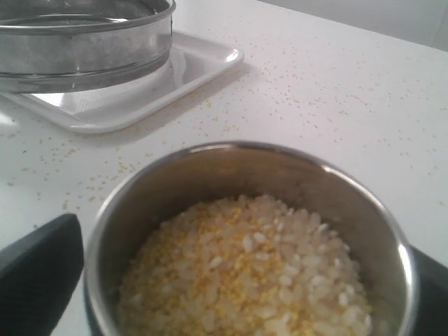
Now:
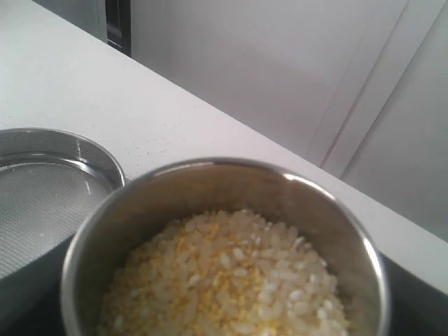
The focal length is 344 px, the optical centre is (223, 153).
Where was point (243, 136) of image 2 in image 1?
[318, 22]
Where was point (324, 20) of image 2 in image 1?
out of view
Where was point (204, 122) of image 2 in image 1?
[272, 14]
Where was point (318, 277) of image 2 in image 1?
moved
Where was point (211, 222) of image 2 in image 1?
moved
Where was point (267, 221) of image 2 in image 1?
moved
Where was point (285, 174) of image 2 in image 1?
moved
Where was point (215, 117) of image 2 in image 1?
[285, 12]
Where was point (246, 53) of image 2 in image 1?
[325, 10]
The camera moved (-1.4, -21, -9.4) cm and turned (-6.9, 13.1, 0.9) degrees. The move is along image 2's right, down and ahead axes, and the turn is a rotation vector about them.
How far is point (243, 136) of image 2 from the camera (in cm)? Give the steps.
Same point in image 1: (318, 22)
Lens distortion: small
Corrected for the turn = (318, 22) rotated by (6.9, -13.1, -0.9) degrees = (237, -23)
Disparity in y = -23 - 136 = -159 px
Pixels from centre = -23 - 153 = -176 px
Depth = (focal length · move down - pixels from centre · move ahead) / disparity = (344 · (-21) - (-176) · (-9.4)) / (-159) = (-7224 - 1654.4) / (-159) = -8878.4 / (-159) = 55.8 cm
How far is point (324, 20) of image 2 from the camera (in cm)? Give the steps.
Same point in image 1: out of view, so can't triangulate
Depth by eye ≈ 85.2 cm
